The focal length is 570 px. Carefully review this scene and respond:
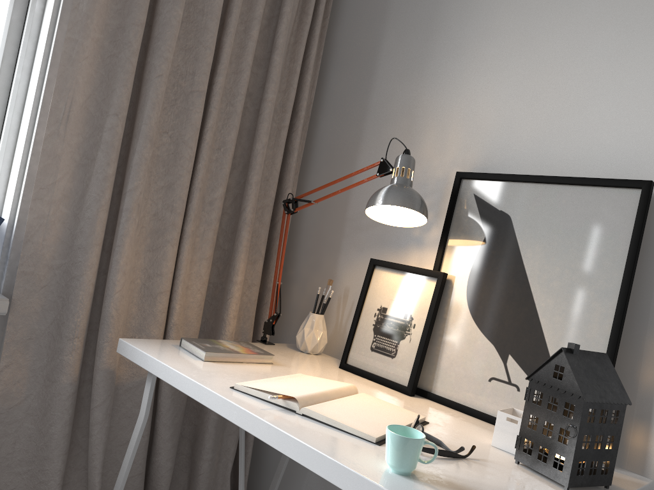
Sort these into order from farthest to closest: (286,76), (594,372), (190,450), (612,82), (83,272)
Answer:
1. (286,76)
2. (190,450)
3. (83,272)
4. (612,82)
5. (594,372)

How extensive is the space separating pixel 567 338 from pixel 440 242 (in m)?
0.42

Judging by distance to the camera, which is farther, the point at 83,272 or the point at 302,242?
the point at 302,242

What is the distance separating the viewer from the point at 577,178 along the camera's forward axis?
1.33 metres

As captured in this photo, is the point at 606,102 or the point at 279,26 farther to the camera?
the point at 279,26

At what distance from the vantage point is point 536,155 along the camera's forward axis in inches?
57.8

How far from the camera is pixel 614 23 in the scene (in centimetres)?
138

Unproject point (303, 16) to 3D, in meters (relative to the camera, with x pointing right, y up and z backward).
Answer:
(-0.08, 0.79, -1.98)

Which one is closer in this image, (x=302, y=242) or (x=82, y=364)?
(x=82, y=364)

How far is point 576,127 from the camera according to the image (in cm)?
141

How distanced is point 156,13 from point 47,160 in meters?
0.51

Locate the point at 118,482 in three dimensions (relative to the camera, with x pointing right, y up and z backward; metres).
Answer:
(-0.53, -0.61, -1.43)

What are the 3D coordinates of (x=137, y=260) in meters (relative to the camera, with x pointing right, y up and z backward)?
(-0.55, -0.05, -1.65)

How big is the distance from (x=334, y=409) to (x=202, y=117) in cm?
100

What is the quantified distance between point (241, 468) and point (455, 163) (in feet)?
3.42

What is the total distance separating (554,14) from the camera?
1.49 meters

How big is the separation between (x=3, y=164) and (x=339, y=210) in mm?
1008

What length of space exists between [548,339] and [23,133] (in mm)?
1443

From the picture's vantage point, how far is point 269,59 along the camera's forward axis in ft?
6.33

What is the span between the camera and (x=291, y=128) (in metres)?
2.00

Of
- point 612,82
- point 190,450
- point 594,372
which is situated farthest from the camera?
point 190,450

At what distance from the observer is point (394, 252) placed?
174cm

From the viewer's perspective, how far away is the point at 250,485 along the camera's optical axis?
203 cm
